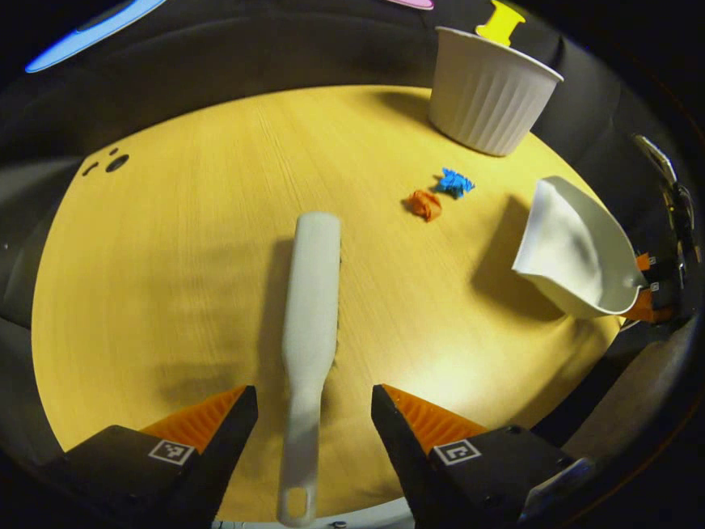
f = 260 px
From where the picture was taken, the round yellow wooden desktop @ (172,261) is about 19cm away.
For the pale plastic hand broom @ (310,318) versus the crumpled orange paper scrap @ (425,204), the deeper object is the crumpled orange paper scrap.
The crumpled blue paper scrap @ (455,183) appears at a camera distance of 26cm.
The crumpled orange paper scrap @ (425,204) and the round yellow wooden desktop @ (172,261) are 25cm apart.
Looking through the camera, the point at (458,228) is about 25cm away.
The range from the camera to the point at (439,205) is 24cm.
